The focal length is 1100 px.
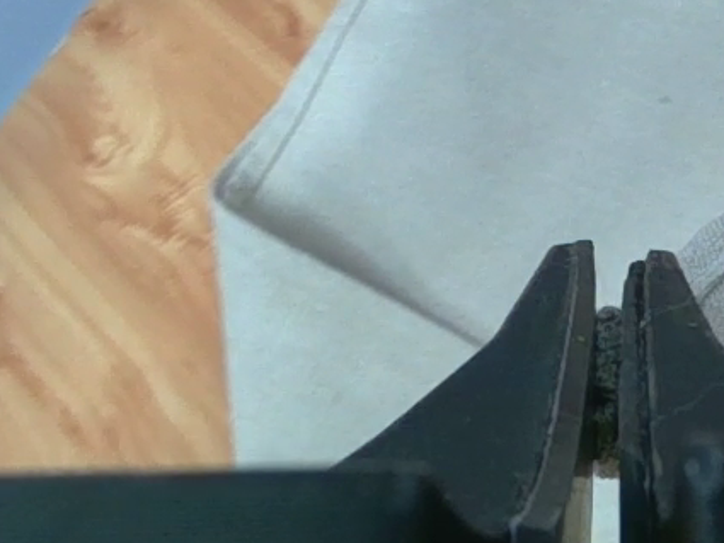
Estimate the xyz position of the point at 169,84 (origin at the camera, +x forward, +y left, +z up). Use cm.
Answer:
(48.3, 7.8, 7.9)

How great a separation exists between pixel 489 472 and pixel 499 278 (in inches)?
11.44

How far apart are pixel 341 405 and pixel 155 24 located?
0.20 meters

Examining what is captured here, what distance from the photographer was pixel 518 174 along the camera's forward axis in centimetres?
37.2

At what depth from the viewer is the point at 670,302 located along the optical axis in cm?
11.8

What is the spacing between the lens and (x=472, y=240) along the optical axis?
1.234ft

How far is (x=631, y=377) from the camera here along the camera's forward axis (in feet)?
0.32

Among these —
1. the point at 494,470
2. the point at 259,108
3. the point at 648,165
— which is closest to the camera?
the point at 494,470

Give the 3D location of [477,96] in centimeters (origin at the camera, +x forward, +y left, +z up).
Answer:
(38.9, -4.2, 6.2)

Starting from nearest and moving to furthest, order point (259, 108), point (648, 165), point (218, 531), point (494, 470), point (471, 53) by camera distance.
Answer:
point (218, 531)
point (494, 470)
point (648, 165)
point (471, 53)
point (259, 108)

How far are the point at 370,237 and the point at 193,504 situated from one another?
36.5 centimetres

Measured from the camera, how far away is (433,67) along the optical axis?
403 millimetres

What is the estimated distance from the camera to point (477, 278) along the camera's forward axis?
1.220 feet

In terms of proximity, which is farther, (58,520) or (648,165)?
(648,165)

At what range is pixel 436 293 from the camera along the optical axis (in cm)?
38.0

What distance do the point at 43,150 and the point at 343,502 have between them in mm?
502

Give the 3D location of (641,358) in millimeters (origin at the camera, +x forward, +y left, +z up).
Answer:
(102, -27, -8)

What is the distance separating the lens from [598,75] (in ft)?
1.19

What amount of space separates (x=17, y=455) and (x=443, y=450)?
417mm

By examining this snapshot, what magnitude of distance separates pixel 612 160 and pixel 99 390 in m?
0.22

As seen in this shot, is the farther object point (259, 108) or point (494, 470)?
point (259, 108)

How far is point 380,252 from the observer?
39.7 centimetres
